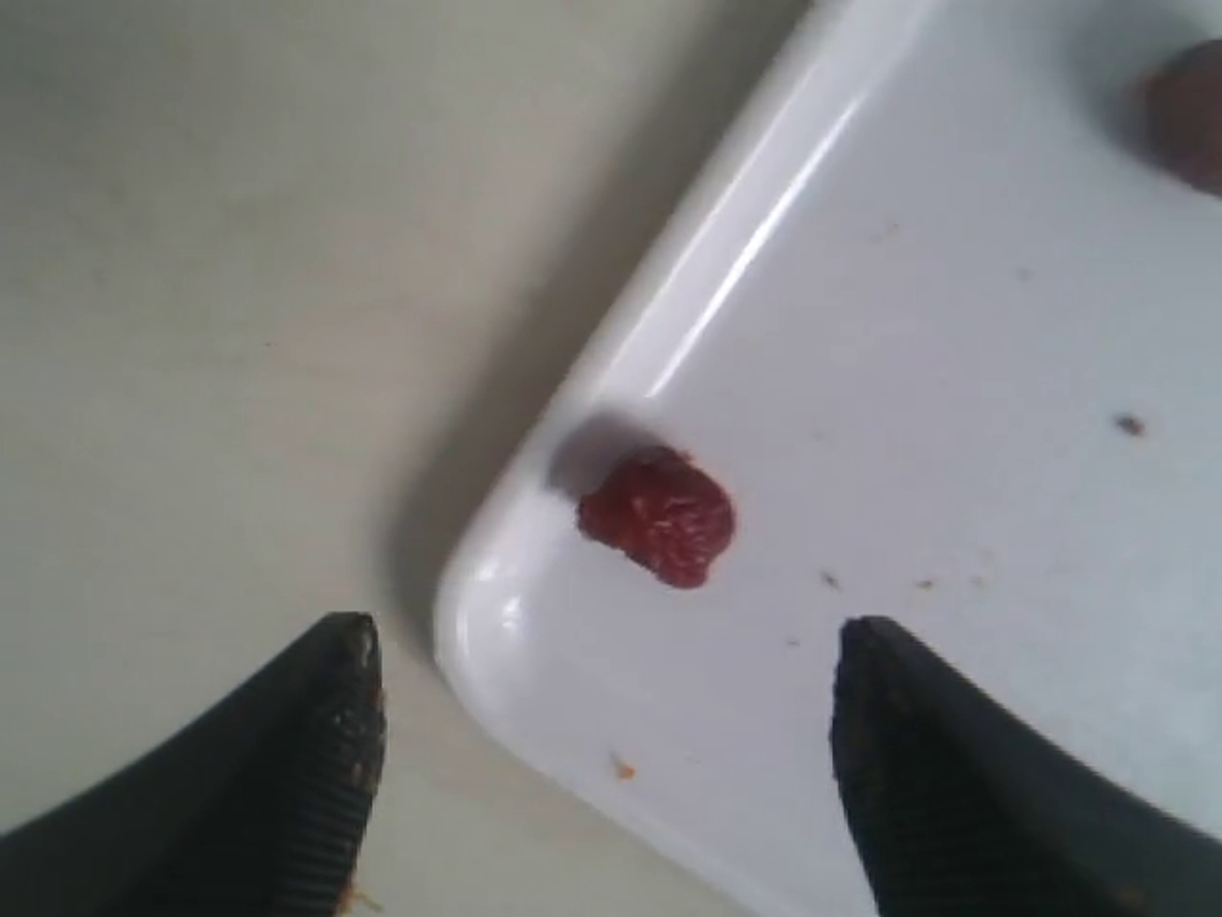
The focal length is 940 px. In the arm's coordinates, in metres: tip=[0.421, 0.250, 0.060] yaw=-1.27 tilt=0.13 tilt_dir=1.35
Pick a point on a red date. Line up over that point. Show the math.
Red date: pixel (655, 512)
Spot straight below the gripper: (635, 506)
Gap right in the image ≈ 0.004 m
Gap up in the image ≈ -0.001 m
Image right, in the arm's axes = (cos(yaw), sin(yaw)) = (cos(-1.27), sin(-1.27)) = (0.296, -0.955)
Image up, in the arm's axes = (-sin(yaw), cos(yaw)) = (0.955, 0.296)
Move = gap right * image right + gap up * image up = 0.004 * (0.296, -0.955) + (-0.001) * (0.955, 0.296) = (0.000, -0.004) m
Target = tip + move = (0.421, 0.250) + (0.000, -0.004) = (0.421, 0.246) m
Distance to move = sqrt(0.000^2 + (-0.004)^2) = 0.004 m
Already lined up (within 0.02 m)? 0.004 < 0.02, so yes
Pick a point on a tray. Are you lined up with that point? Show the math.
Tray: pixel (953, 383)
Spot straight below the gripper: (635, 506)
Gap right in the image ≈ 0.060 m
Gap up in the image ≈ 0.020 m
Image right, in the arm's axes = (cos(yaw), sin(yaw)) = (cos(-1.27), sin(-1.27)) = (0.296, -0.955)
Image up, in the arm's axes = (-sin(yaw), cos(yaw)) = (0.955, 0.296)
Move = gap right * image right + gap up * image up = 0.060 * (0.296, -0.955) + 0.020 * (0.955, 0.296) = (0.037, -0.051) m
Target = tip + move = (0.421, 0.250) + (0.037, -0.051) = (0.458, 0.199) m
Distance to move = sqrt(0.037^2 + (-0.051)^2) = 0.063 m
Lined up (within 0.02 m)? 0.063 >= 0.02, so no
